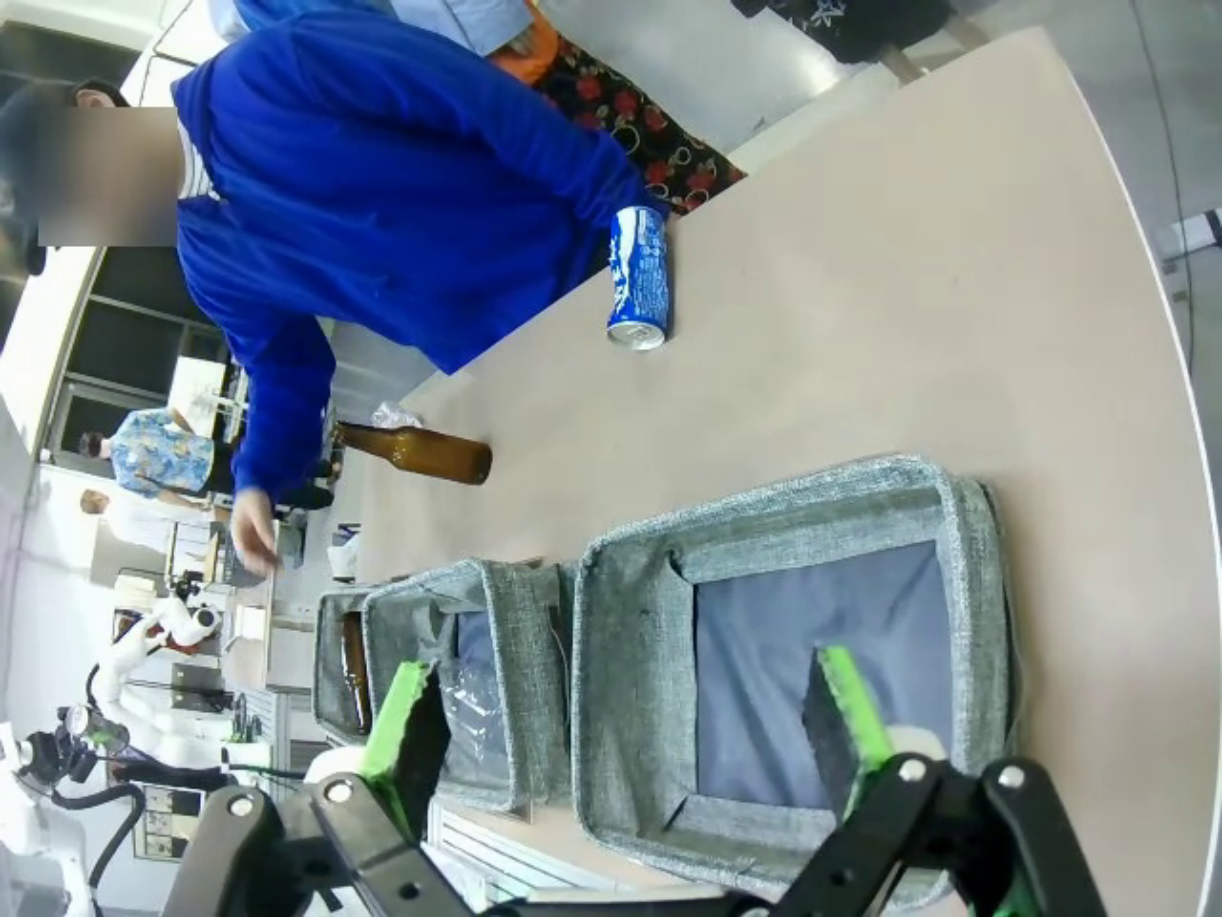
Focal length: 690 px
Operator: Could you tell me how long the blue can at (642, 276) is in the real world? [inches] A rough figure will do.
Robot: Roughly 5 inches
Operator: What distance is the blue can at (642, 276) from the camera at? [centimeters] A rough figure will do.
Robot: Roughly 59 centimeters
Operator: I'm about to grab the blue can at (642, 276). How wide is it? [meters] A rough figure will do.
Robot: Roughly 0.05 meters
